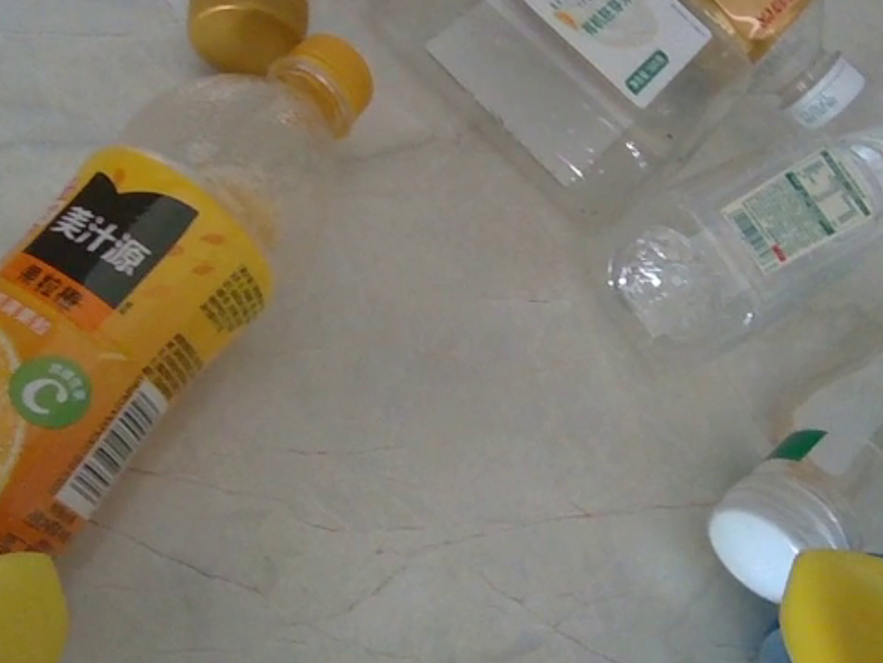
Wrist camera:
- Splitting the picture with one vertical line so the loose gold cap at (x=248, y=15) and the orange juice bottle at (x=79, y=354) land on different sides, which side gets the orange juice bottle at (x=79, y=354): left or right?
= left
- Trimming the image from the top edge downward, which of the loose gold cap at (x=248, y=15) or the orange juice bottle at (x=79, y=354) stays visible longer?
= the orange juice bottle
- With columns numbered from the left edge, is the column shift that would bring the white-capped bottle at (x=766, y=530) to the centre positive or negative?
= negative
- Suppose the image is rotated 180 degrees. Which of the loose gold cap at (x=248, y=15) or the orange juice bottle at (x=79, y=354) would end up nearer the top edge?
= the orange juice bottle
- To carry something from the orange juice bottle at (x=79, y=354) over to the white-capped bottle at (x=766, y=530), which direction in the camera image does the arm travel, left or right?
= right
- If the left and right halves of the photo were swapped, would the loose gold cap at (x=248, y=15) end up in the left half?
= no
